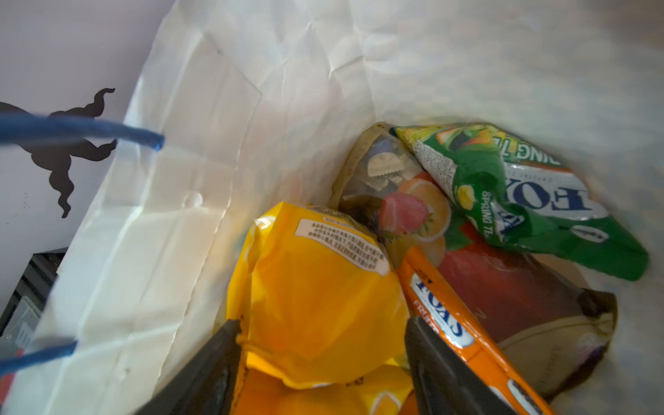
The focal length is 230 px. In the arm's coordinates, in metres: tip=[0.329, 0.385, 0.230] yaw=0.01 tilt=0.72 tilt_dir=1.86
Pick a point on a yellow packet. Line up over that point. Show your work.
Yellow packet: at (316, 301)
Going straight down, the gripper lands at: (329, 325)
Offset right in the picture ≈ -0.006 m
Offset up in the picture ≈ 0.009 m
Picture right, in the arm's axes = (cos(yaw), sin(yaw)) = (cos(0.01), sin(0.01)) = (1.000, 0.010)
Picture up, in the arm's axes = (-sin(yaw), cos(yaw)) = (-0.010, 1.000)
Move = offset right * picture right + offset up * picture up = -0.006 * (1.000, 0.010) + 0.009 * (-0.010, 1.000) = (-0.006, 0.009) m
Goal = tip + move = (0.329, 0.385) + (-0.006, 0.009) = (0.323, 0.394) m
Length of the move = sqrt((-0.006)^2 + 0.009^2) = 0.011 m
Already lined up (within 0.02 m)? 0.011 < 0.02, so yes
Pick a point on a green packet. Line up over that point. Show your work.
Green packet: at (524, 201)
Going straight down, the gripper lands at: (329, 325)
Offset right in the picture ≈ 0.116 m
Offset up in the picture ≈ 0.061 m
Picture right, in the arm's axes = (cos(yaw), sin(yaw)) = (cos(0.01), sin(0.01)) = (1.000, 0.010)
Picture up, in the arm's axes = (-sin(yaw), cos(yaw)) = (-0.010, 1.000)
Move = offset right * picture right + offset up * picture up = 0.116 * (1.000, 0.010) + 0.061 * (-0.010, 1.000) = (0.115, 0.062) m
Goal = tip + move = (0.329, 0.385) + (0.115, 0.062) = (0.444, 0.447) m
Length of the move = sqrt(0.115^2 + 0.062^2) = 0.131 m
Already lined up (within 0.02 m)? 0.131 >= 0.02, so no
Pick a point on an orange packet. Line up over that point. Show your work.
Orange packet: at (434, 301)
Going straight down, the gripper lands at: (329, 325)
Offset right in the picture ≈ 0.054 m
Offset up in the picture ≈ 0.003 m
Picture right, in the arm's axes = (cos(yaw), sin(yaw)) = (cos(0.01), sin(0.01)) = (1.000, 0.010)
Picture up, in the arm's axes = (-sin(yaw), cos(yaw)) = (-0.010, 1.000)
Move = offset right * picture right + offset up * picture up = 0.054 * (1.000, 0.010) + 0.003 * (-0.010, 1.000) = (0.054, 0.004) m
Goal = tip + move = (0.329, 0.385) + (0.054, 0.004) = (0.383, 0.389) m
Length of the move = sqrt(0.054^2 + 0.004^2) = 0.054 m
Already lined up (within 0.02 m)? 0.054 >= 0.02, so no
